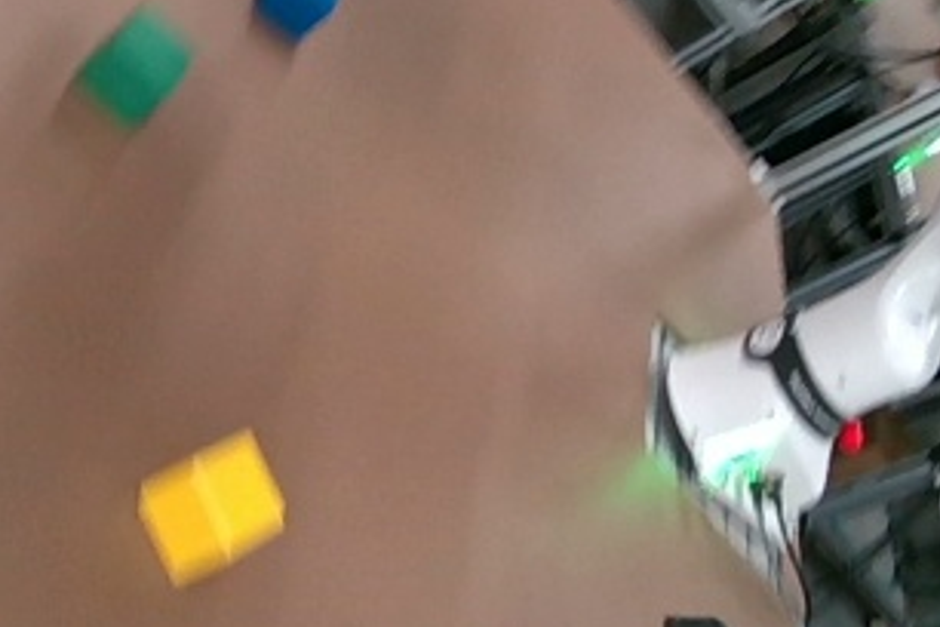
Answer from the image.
**Question:** Can you confirm whether the yellow cube at pixel <213, 508> is narrower than 100 millimetres? Return JSON.
**Answer:** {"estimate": true}

**Question:** Assuming the camera doesn't move, which way should the yellow cube at pixel <213, 508> be pushed sideways so it sits in the horizontal centre of the image? Return JSON.
**Answer:** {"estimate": "right"}

